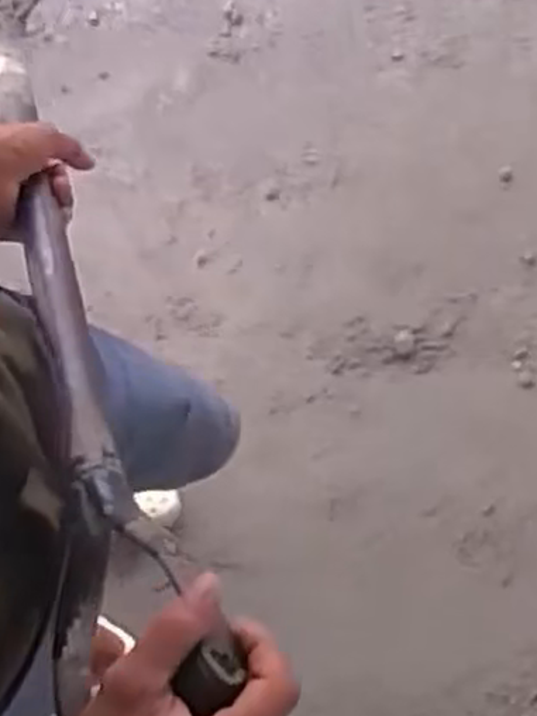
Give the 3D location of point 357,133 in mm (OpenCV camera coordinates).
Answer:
(162, -410, 1814)

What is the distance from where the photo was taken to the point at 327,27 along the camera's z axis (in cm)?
190.4

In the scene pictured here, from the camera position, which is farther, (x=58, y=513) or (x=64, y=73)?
(x=64, y=73)

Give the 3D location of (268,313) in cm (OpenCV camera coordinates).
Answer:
(0.0, -7.6, 169.7)

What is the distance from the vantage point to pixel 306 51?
189.7 cm

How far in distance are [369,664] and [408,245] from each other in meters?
0.705

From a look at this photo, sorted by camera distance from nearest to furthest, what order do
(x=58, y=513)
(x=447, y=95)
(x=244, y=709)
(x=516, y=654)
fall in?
(x=244, y=709), (x=58, y=513), (x=516, y=654), (x=447, y=95)

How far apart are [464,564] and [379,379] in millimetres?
329

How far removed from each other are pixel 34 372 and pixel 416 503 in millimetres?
1064

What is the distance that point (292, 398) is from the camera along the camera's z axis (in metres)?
1.654

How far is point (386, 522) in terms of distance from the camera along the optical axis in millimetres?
1578

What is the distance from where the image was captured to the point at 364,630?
1526mm

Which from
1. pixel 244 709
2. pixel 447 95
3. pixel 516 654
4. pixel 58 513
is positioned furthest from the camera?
pixel 447 95

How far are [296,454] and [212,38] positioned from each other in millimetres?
852

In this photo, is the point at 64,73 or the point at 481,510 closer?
the point at 481,510

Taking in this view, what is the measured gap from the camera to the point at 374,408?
163.4 cm

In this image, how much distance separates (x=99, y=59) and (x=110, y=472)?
1502 millimetres

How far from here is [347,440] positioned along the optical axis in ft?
5.322

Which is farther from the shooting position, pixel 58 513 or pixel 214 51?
pixel 214 51

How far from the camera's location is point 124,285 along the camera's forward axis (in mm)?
1707

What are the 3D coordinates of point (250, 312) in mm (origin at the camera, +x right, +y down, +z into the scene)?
(-32, -79, 1700)

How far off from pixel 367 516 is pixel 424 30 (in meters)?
0.943

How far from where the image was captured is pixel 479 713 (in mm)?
1464
